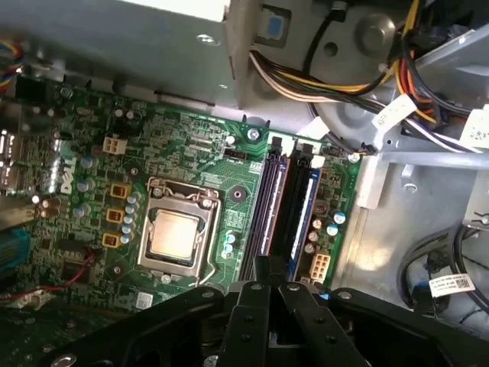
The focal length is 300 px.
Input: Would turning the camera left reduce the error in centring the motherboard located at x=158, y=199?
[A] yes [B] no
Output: [A] yes
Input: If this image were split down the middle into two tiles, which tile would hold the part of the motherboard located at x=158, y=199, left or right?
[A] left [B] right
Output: [A] left
